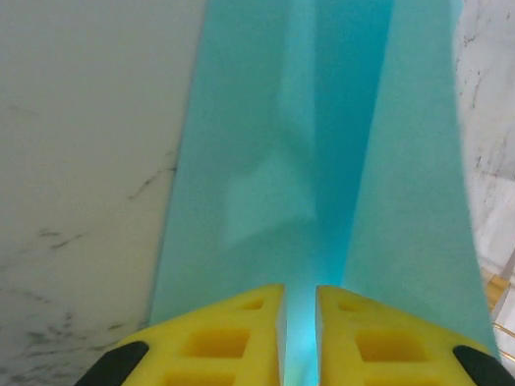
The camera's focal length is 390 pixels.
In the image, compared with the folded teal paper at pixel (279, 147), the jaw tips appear lower.
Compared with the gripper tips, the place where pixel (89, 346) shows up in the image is lower.
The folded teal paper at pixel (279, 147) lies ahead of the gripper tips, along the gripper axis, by 0.016m.
